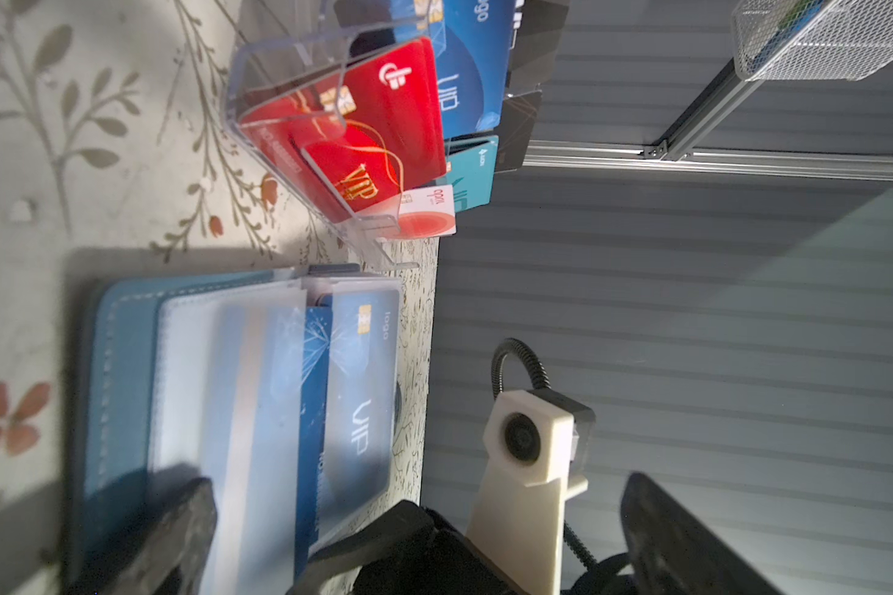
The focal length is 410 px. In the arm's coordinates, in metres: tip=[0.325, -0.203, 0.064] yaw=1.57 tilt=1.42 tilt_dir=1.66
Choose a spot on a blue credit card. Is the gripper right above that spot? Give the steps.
Blue credit card: at (466, 5)
Going straight down, the gripper lands at: (218, 475)
Gap right in the image ≈ 0.075 m
Gap up in the image ≈ 0.105 m
Image right, in the arm's axes = (cos(yaw), sin(yaw)) = (cos(1.57), sin(1.57)) = (0.001, 1.000)
Image up, in the arm's axes = (-sin(yaw), cos(yaw)) = (-1.000, 0.001)
Move = gap right × image right + gap up × image up = 0.075 × (0.001, 1.000) + 0.105 × (-1.000, 0.001) = (-0.105, 0.075) m
Target = tip + move = (0.325, -0.203) + (-0.105, 0.075) = (0.220, -0.128) m
Length of the move = √((-0.105)² + 0.075²) = 0.129 m
Lined up (within 0.02 m)? 0.129 ≥ 0.02, so no
